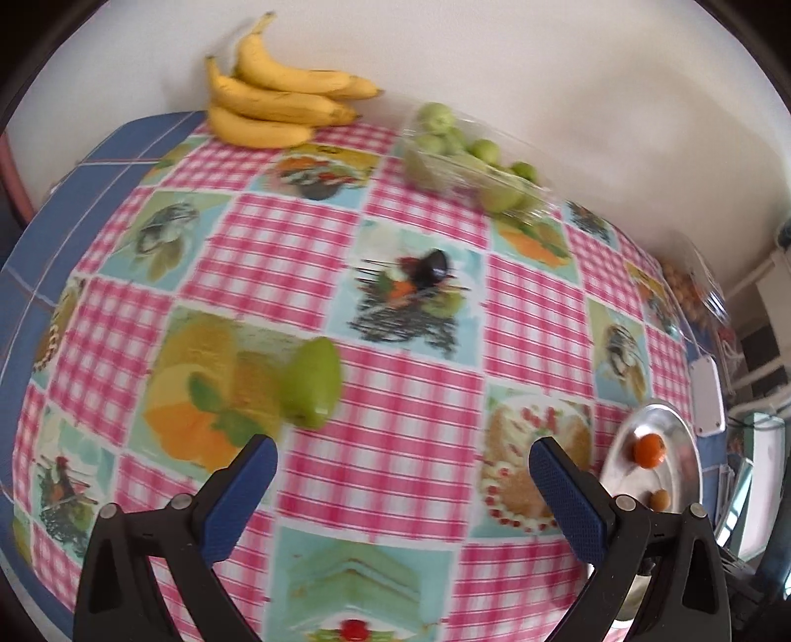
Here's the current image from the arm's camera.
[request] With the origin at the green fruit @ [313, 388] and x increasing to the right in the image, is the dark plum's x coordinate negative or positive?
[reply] Positive
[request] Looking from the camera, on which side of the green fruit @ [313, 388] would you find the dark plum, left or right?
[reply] Right
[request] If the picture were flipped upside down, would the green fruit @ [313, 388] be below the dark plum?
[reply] No
